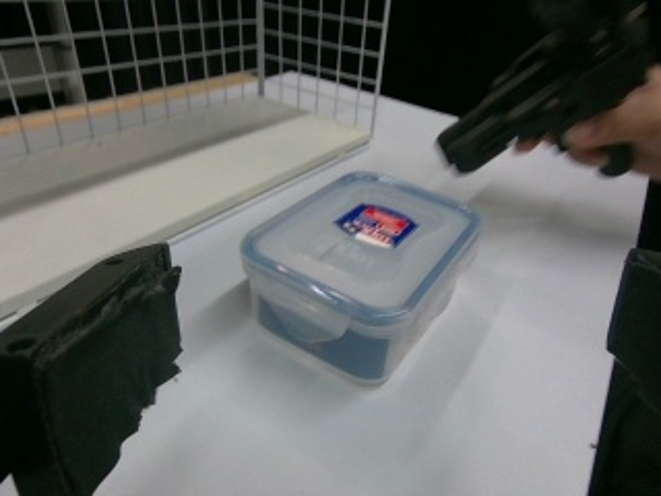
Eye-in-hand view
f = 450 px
Query: Give me the depth of point column 323, row 160. (in centimeters) A rough figure will do. Reply in plain English.
Result: Roughly 40 centimeters from the viewpoint.
Query: What's the camera-distance offset of point column 319, row 182 beyond point column 542, row 459 in centimeters? A rough figure will do. Reply in plain English.
Result: I'd say 20 centimeters.
Query: Which one is more distant from the lens: point column 203, row 389 or point column 75, row 420? Reply in plain English.
Result: It's point column 203, row 389.
Query: Depth ordering question: point column 591, row 404 in front of point column 581, row 135 relative to the camera?
Result: Yep
